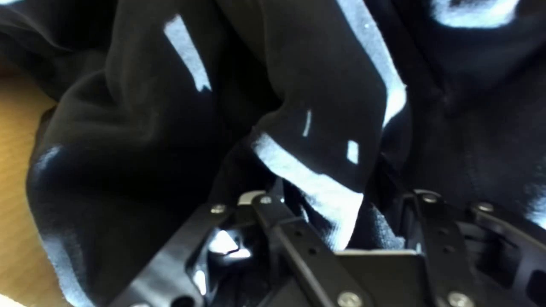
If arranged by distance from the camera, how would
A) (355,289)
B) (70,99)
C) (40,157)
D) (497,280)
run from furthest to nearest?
1. (70,99)
2. (40,157)
3. (497,280)
4. (355,289)

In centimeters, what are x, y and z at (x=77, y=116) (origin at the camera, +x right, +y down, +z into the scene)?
(-9.6, -1.9, 15.2)

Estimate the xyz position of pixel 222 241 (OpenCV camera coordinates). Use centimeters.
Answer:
(-1.8, 3.0, 10.9)

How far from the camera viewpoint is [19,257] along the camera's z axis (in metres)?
0.15

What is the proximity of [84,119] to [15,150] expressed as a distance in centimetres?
8.9

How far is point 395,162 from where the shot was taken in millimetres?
164

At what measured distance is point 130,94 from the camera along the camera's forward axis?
0.493 feet

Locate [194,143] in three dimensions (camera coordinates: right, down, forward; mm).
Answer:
(-41, -6, 158)

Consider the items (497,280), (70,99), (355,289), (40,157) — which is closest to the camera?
(355,289)

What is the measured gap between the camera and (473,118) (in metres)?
0.15

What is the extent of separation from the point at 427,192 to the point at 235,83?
0.337ft

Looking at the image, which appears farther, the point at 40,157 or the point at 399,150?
the point at 399,150

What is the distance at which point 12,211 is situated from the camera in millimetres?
170

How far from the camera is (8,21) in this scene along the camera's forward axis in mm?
187

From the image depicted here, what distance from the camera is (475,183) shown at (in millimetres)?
151

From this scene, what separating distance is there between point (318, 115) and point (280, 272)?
0.198ft

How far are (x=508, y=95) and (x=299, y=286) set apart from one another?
5.21 inches

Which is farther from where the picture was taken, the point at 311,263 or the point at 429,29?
the point at 429,29

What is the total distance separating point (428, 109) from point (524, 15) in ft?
0.17

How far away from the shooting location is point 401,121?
154 mm

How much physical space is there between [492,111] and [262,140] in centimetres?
11.0

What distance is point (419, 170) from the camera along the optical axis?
0.17 meters

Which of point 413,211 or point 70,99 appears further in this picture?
point 70,99
